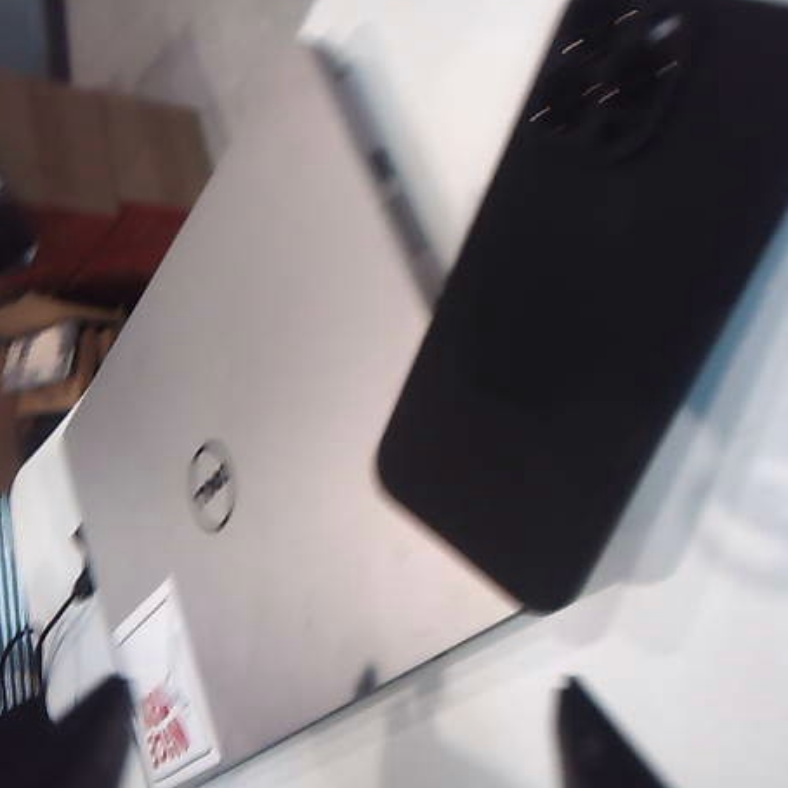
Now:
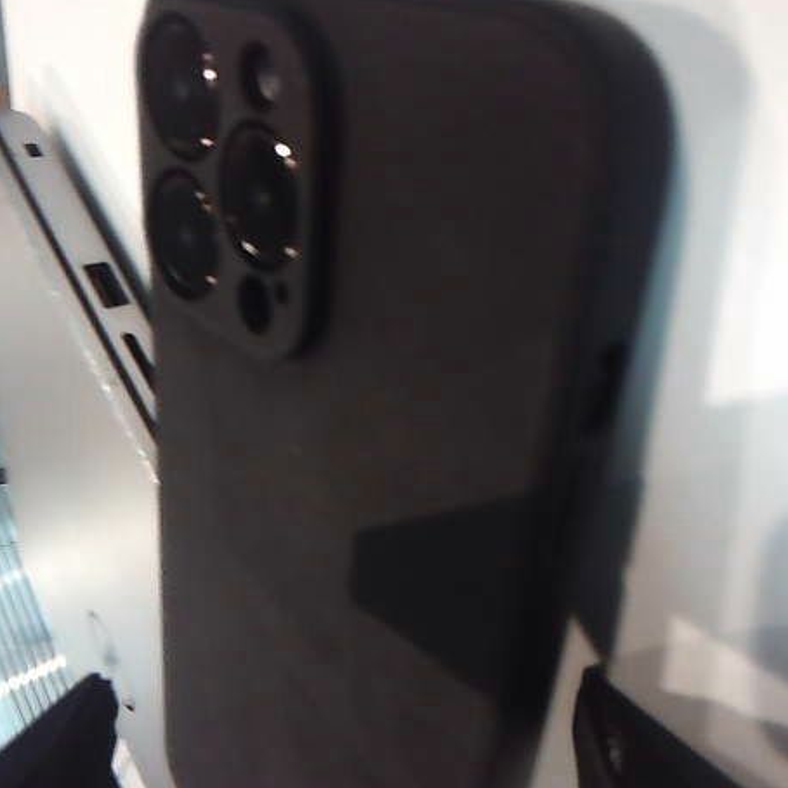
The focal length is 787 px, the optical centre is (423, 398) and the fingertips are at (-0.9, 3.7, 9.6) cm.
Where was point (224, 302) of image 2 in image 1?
[584, 133]
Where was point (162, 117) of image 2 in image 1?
[572, 39]
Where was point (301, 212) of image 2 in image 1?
[665, 90]
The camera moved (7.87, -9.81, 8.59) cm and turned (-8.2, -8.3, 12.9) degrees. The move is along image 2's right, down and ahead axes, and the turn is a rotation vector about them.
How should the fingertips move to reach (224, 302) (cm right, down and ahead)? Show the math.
Match in image 1: (584, 133)
Lens distortion: small
With the camera's turn undone = (584, 133) rotated by (8.2, 8.3, -12.9) degrees = (637, -59)
Parallax in x = 637 - 224 = 413 px
Pixels from centre = 637 - 423 = 214 px
Depth = (focal length * move right - pixels from centre * move ahead) / parallax = (787 * 7.87 - 214 * 8.59) / 413 = (6193.69 - 1838.26) / 413 = 4355.43 / 413 = 10.5 cm
Right of the camera = (x - centre x) * depth / focal length = (224 - 423) * 10.5 / 787 = -2.7 cm
Down from the camera = (y - centre y) * depth / focal length = (302 - 398) * 10.5 / 787 = -1.3 cm
From the fingertips = (right, down, depth) - fingertips = (-2.7, -1.3, 10.5) - (-0.9, 3.7, 9.6) = (-1.8, -5.0, 0.9) cm
Between the fingers? no
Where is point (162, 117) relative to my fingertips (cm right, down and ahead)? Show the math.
Match in image 1: (572, 39)
Lens distortion: small
With the camera's turn undone = (572, 39) rotated by (8.2, 8.3, -12.9) degrees = (602, -164)
Parallax in x = 602 - 162 = 440 px
Pixels from centre = 602 - 423 = 179 px
Depth = (focal length * move right - pixels from centre * move ahead) / parallax = (787 * 7.87 - 179 * 8.59) / 440 = (6193.69 - 1537.61) / 440 = 4656.08 / 440 = 10.6 cm
Right of the camera = (x - centre x) * depth / focal length = (162 - 423) * 10.6 / 787 = -3.5 cm
Down from the camera = (y - centre y) * depth / focal length = (117 - 398) * 10.6 / 787 = -3.8 cm
From the fingertips = (right, down, depth) - fingertips = (-3.5, -3.8, 10.6) - (-0.9, 3.7, 9.6) = (-2.6, -7.5, 1.0) cm
Between the fingers? no
